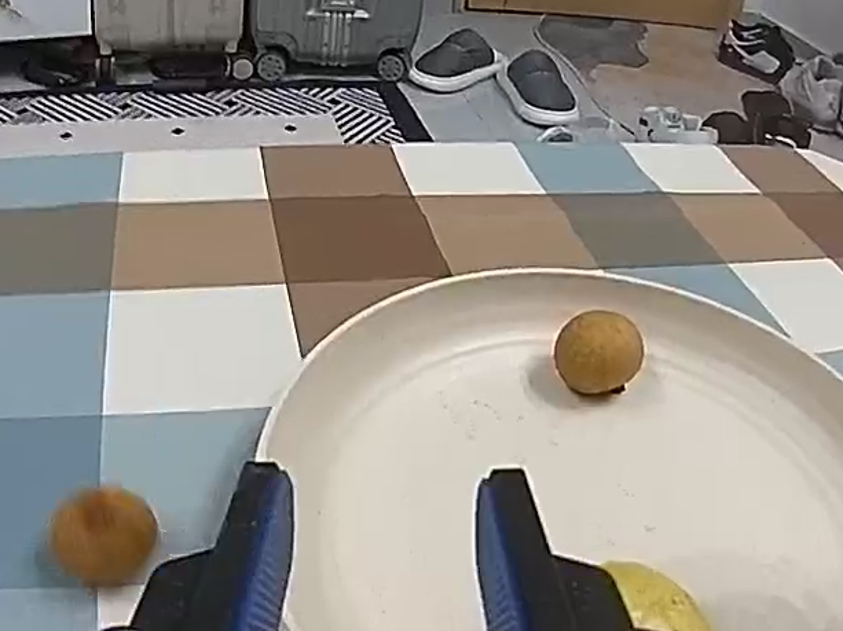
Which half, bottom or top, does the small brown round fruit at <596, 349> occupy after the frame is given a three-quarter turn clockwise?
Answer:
Top
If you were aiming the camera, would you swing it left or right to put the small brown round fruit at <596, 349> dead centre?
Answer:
Right
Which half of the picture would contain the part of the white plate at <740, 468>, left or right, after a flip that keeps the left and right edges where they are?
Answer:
Right
